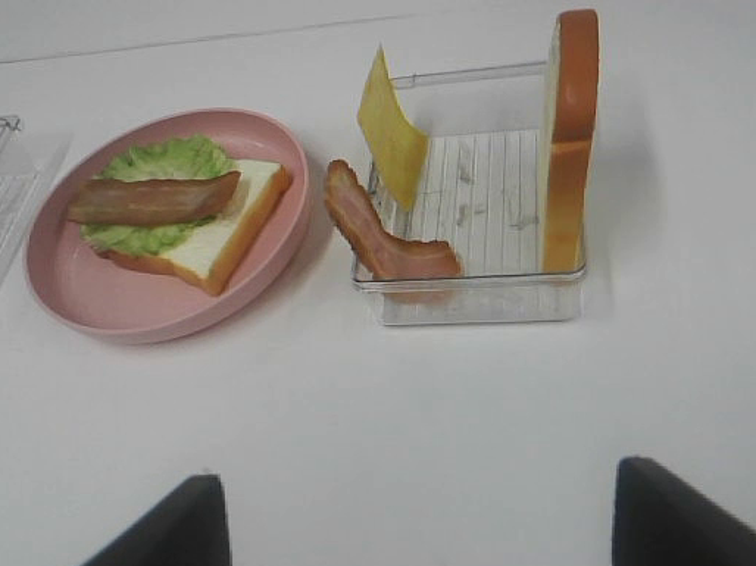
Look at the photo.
> Which way should the plate at 109,302 be pushed to move it toward the nearest side edge of the photo, right or left?
left
> If a hook dragged the sandwich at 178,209 horizontally until it reached the nearer side edge of the picture, would it move left or right?
left
